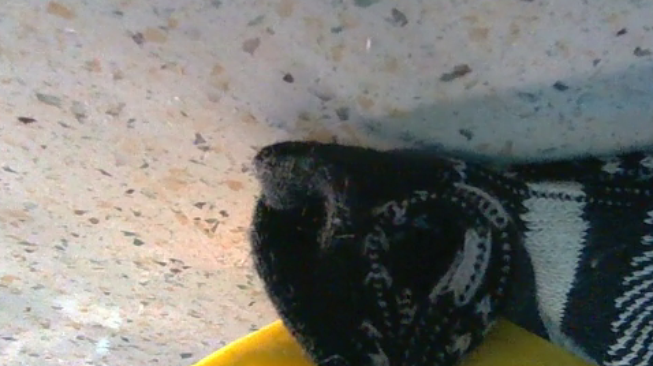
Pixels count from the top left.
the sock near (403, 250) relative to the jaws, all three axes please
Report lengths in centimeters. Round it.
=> right 0 cm, up 2 cm and back 0 cm
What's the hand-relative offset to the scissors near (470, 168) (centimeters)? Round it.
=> I don't see the scissors anywhere in the frame.
